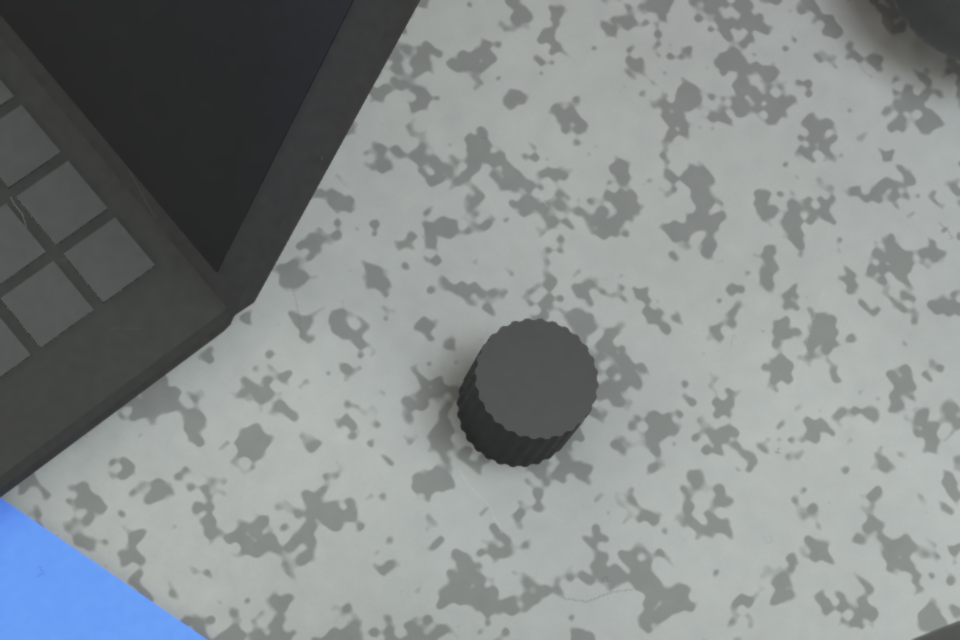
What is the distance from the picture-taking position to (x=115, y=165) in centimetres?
53.2

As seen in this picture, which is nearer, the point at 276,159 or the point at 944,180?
the point at 276,159

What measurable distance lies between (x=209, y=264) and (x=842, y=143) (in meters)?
0.183

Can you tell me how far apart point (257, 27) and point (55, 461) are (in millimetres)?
134

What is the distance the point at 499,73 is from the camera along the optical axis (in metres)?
0.577

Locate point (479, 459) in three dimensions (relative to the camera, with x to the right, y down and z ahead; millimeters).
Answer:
(0, 36, 542)

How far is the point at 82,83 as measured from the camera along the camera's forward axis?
52.1 centimetres

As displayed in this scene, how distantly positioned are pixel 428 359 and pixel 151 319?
73 millimetres

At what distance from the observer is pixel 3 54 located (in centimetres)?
54.0

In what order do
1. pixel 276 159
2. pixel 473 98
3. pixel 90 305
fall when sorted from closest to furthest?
pixel 276 159, pixel 90 305, pixel 473 98

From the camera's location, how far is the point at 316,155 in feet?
1.515

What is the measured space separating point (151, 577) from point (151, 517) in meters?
0.015

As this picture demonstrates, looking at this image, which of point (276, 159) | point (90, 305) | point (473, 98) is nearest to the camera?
point (276, 159)

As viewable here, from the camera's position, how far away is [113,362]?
52.0 centimetres

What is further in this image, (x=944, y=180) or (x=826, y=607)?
(x=944, y=180)

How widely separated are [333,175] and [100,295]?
73mm

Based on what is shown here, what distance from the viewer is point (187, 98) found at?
0.488 m

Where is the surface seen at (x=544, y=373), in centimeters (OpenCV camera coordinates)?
(1.6, 1.3, 52.2)

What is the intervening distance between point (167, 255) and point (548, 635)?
0.135 m

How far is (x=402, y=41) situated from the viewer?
575mm

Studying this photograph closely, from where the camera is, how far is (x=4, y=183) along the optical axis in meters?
0.529

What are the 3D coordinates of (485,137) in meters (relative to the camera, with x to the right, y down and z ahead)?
(0.001, -0.049, 0.570)
